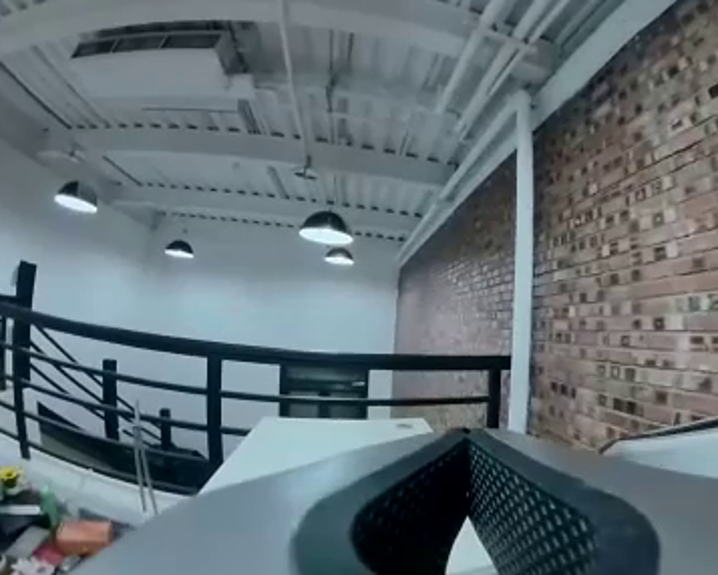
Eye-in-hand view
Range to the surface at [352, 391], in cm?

700.2 cm

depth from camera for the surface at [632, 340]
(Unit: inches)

29.9 in

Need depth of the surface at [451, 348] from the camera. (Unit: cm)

276.7 cm

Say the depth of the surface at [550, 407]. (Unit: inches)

47.5 in

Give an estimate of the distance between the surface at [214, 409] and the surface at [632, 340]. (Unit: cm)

183.3 cm

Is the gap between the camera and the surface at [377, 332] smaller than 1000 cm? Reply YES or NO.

YES

